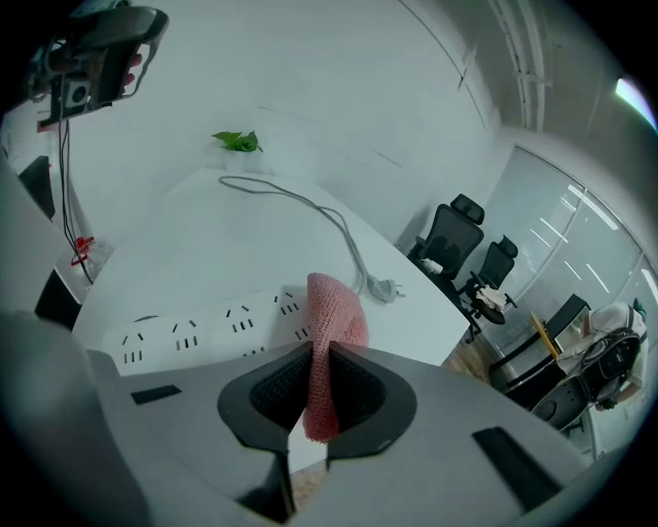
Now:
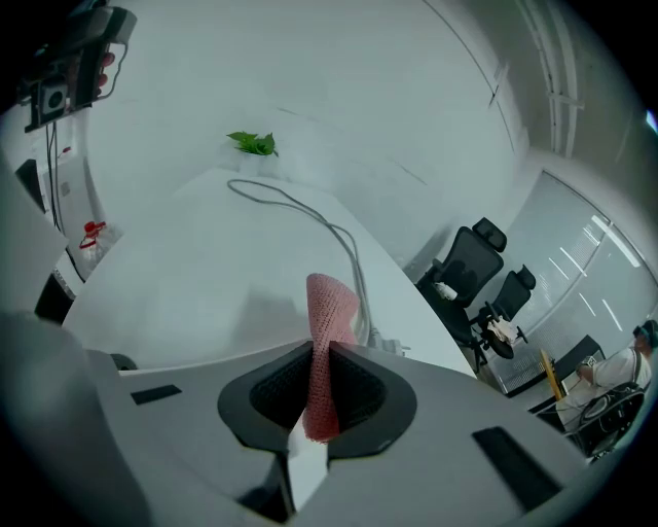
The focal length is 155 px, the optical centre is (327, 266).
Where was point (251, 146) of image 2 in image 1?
[236, 144]
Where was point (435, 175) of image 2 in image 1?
[410, 158]
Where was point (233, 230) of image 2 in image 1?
[238, 215]
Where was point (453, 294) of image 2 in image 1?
[439, 268]
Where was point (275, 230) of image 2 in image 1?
[273, 213]
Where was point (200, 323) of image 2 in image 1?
[230, 280]
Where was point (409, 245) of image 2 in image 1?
[393, 226]
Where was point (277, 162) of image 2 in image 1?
[261, 157]
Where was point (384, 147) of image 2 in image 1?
[360, 135]
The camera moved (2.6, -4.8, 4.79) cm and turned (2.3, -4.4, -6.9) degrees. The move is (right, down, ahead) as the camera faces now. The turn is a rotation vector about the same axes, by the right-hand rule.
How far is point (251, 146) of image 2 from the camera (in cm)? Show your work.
Match in image 1: (236, 144)
Lens distortion: too large to triangulate
Depth ≈ 48.0 cm
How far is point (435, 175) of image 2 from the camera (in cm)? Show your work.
Match in image 1: (410, 158)
Lens distortion: too large to triangulate
Depth ≈ 88.7 cm
